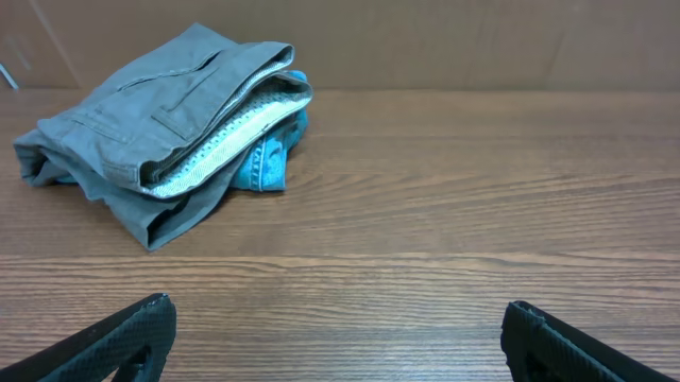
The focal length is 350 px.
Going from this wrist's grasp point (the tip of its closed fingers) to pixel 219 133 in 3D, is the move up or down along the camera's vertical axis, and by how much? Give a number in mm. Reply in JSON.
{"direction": "up", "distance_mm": 94}

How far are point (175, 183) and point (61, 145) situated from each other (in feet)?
0.351

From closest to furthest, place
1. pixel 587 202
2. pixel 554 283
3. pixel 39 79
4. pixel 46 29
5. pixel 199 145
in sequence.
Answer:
pixel 554 283 < pixel 199 145 < pixel 587 202 < pixel 46 29 < pixel 39 79

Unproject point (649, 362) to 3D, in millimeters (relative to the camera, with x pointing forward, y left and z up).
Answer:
(242, -218, -121)

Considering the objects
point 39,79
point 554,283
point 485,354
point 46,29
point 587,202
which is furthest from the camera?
point 39,79

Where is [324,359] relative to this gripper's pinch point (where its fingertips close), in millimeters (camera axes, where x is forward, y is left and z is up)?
(146, 11, -84)

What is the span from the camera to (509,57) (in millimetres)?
585

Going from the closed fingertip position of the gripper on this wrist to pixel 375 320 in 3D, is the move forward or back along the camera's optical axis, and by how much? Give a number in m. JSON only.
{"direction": "forward", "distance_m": 0.170}

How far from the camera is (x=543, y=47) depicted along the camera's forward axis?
575 millimetres

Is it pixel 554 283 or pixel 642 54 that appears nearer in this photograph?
pixel 554 283

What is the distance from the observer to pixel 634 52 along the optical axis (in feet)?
1.930

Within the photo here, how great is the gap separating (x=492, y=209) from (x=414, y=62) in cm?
32.5

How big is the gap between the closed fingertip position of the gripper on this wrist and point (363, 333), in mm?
178

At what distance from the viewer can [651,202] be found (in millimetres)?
379

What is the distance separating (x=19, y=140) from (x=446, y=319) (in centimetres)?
43.0

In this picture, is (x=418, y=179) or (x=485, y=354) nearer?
(x=485, y=354)

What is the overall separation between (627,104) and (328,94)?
509mm

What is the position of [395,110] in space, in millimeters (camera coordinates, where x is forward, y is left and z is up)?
(548, -86, 129)

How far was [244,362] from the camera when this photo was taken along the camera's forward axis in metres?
0.239

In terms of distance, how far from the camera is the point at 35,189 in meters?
0.384

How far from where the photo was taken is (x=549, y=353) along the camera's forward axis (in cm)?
7.5

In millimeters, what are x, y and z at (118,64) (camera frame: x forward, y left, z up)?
(572, 374, 215)

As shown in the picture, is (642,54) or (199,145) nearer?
(199,145)

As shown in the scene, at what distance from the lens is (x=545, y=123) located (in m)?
0.521

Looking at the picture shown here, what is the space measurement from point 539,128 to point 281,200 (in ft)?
1.294

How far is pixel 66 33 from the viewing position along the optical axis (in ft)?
1.765

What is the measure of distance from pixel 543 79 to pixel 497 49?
0.373 feet
